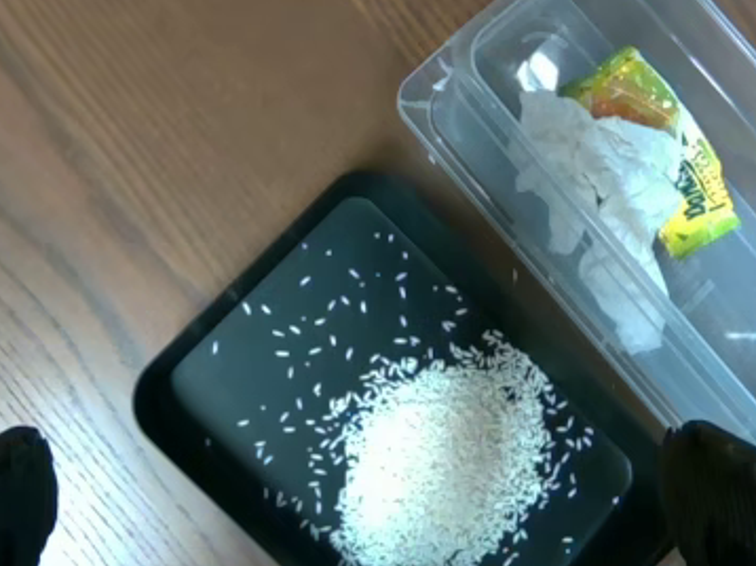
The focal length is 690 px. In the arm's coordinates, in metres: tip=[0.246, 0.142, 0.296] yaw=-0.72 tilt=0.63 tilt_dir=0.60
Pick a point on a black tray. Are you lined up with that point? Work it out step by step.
Black tray: at (214, 385)
Where the gripper would land if lowered vertically: (254, 355)
Gap right in the picture ≈ -0.022 m
Gap up in the picture ≈ -0.017 m
Picture right, in the arm's axes = (cos(yaw), sin(yaw)) = (cos(-0.72), sin(-0.72)) = (0.752, -0.659)
Picture up, in the arm's axes = (-sin(yaw), cos(yaw)) = (0.659, 0.752)
Move = gap right × picture right + gap up × picture up = -0.022 × (0.752, -0.659) + (-0.017) × (0.659, 0.752) = (-0.028, 0.002) m
Target = tip + move = (0.246, 0.142) + (-0.028, 0.002) = (0.218, 0.144) m
Length of the move = √((-0.028)² + 0.002²) = 0.028 m
Lined up (within 0.02 m)? 0.028 ≥ 0.02, so no
